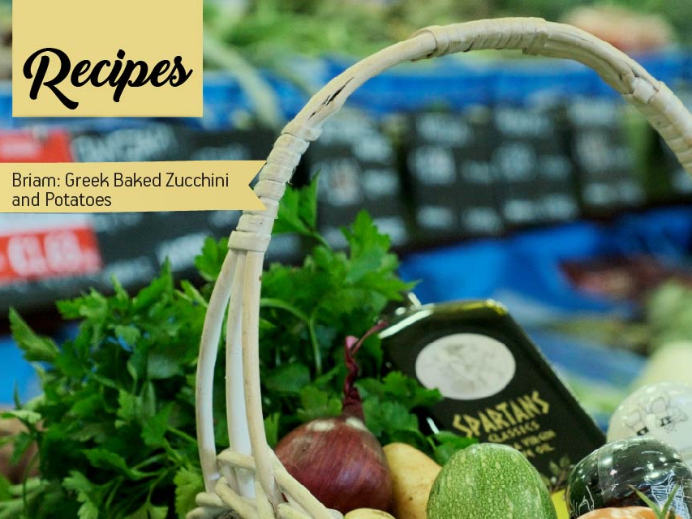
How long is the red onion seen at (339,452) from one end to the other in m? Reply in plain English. The maximum extent of the red onion seen at (339,452) is roughly 0.07 metres.
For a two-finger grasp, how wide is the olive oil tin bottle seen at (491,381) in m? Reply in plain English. The true width of the olive oil tin bottle seen at (491,381) is 0.06 metres.
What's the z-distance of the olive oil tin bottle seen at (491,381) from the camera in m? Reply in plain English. The distance from the camera to the olive oil tin bottle seen at (491,381) is 0.82 metres.
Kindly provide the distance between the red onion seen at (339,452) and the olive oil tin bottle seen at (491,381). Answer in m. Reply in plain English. distance from the red onion seen at (339,452) to the olive oil tin bottle seen at (491,381) is roughly 0.14 metres
